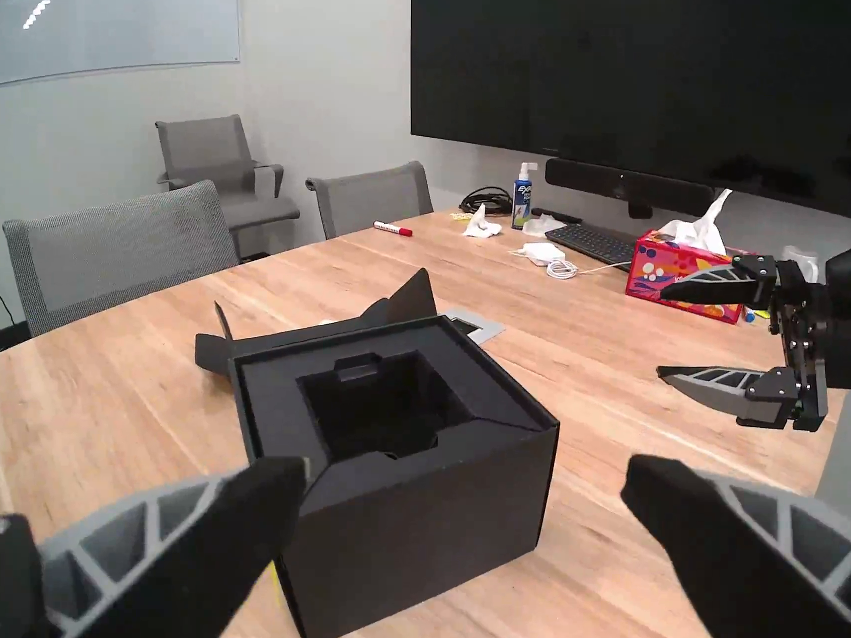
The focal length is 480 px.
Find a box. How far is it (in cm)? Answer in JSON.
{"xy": [431, 452], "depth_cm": 35.2}
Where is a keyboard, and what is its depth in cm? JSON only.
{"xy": [617, 251], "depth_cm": 121.4}
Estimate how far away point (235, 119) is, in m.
2.43
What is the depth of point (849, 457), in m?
1.20
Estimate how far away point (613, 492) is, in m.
0.52
